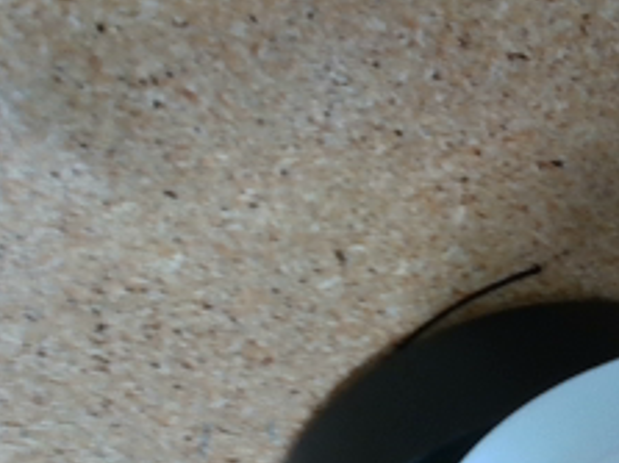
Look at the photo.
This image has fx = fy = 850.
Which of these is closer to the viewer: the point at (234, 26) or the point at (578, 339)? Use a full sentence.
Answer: The nearer to the camera, of the point at (234, 26) and the point at (578, 339), is the point at (234, 26).
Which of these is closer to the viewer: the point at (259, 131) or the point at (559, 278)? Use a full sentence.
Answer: The nearer to the camera, of the point at (259, 131) and the point at (559, 278), is the point at (259, 131).
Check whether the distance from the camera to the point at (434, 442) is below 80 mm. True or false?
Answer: False
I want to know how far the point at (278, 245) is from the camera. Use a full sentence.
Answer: The point at (278, 245) has a depth from the camera of 152 mm.
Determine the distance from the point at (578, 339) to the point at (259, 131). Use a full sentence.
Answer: The Euclidean distance from the point at (578, 339) to the point at (259, 131) measures 69 mm.
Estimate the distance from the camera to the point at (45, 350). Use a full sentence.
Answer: The range from the camera to the point at (45, 350) is 157 mm.
